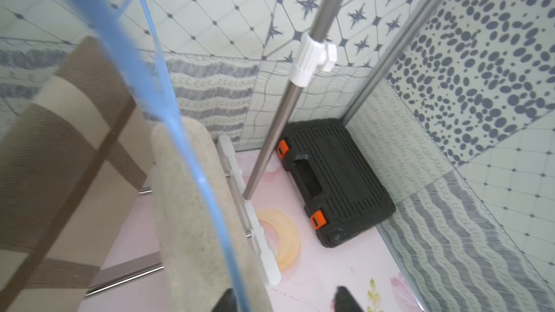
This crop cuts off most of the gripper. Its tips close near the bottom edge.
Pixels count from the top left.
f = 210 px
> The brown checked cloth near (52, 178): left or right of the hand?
Left.
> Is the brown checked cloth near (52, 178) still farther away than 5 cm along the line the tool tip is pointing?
Yes.
